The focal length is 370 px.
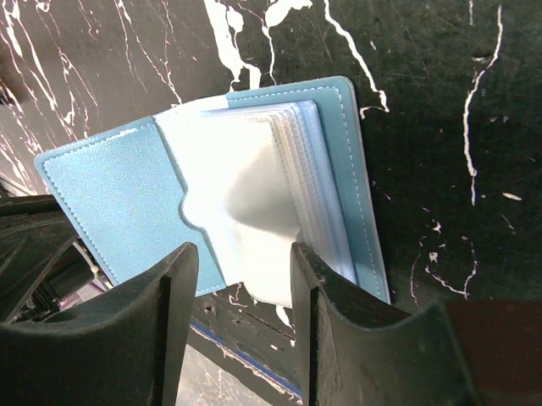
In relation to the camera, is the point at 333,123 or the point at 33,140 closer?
the point at 333,123

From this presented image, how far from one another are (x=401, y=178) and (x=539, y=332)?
96mm

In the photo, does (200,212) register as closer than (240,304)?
Yes

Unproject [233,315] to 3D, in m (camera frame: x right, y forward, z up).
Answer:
(-0.029, 0.280, -0.087)

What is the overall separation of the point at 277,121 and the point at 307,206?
0.114 ft

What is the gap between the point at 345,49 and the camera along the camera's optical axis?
4.45 inches

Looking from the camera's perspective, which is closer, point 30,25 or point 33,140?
point 30,25

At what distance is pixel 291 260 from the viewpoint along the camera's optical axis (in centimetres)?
15.0

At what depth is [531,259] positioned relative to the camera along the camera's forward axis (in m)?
0.111

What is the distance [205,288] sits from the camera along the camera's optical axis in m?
0.207

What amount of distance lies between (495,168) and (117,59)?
0.183 metres

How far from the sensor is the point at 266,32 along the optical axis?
127 millimetres

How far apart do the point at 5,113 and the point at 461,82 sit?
43.5 centimetres

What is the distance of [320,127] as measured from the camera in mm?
133

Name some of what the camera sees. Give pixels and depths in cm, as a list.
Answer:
- open blue card holder [121, 203]: 17.5 cm

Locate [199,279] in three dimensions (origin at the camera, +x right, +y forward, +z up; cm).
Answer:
(-4.0, 20.3, -4.3)

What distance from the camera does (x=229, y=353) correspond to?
0.322 metres

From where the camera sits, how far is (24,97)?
312mm
